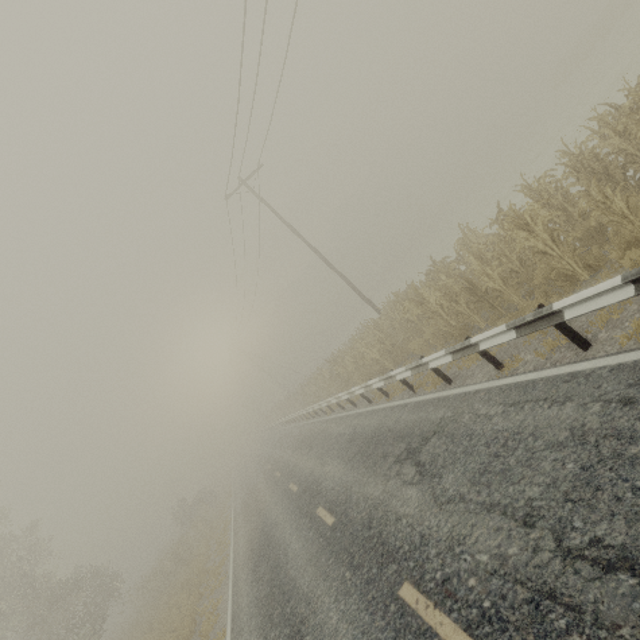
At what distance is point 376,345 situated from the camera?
1674 cm

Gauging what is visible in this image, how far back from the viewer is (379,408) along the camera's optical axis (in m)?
13.5

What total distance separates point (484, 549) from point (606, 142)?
335 inches

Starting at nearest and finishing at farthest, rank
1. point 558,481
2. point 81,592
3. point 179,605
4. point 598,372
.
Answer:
point 558,481 < point 598,372 < point 179,605 < point 81,592

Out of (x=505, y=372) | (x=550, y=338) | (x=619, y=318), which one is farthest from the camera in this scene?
(x=505, y=372)

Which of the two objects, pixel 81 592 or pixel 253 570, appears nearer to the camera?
pixel 253 570

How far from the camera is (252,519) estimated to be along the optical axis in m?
18.2

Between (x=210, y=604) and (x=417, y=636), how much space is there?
13202 mm

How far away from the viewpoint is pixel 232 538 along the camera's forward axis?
19.8 metres

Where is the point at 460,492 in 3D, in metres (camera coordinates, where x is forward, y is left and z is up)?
(5.73, -1.90, -2.35)

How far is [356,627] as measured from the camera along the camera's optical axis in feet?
17.8

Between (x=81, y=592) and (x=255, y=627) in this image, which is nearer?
(x=255, y=627)

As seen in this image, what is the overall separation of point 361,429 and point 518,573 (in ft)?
31.1

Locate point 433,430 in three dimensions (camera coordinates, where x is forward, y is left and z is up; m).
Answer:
(8.26, -2.19, -2.17)

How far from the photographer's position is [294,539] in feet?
34.8

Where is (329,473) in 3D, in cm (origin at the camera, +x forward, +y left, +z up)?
(1243, -28, -456)

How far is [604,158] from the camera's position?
29.1 feet

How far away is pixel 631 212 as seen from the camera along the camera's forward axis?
22.7 ft

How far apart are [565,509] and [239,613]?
9.60m

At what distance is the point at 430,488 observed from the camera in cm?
652

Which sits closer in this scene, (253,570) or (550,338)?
(550,338)
